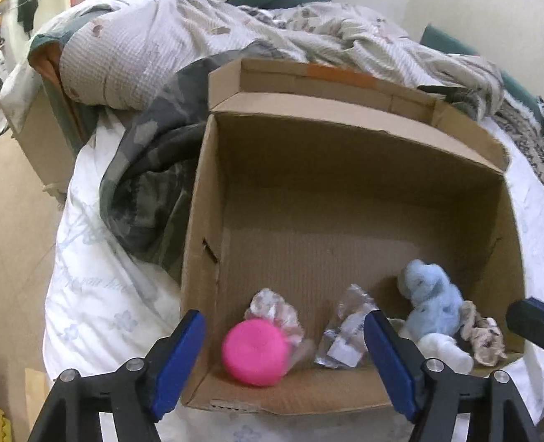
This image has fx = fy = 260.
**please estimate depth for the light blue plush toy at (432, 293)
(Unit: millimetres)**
173 millimetres

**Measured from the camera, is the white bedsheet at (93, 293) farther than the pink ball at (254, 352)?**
Yes

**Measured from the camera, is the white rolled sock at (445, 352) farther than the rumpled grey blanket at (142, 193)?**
No

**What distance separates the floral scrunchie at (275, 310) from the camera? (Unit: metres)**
0.178 metres

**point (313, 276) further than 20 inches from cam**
No

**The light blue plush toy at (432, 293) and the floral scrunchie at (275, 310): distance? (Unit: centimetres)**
13.0 centimetres

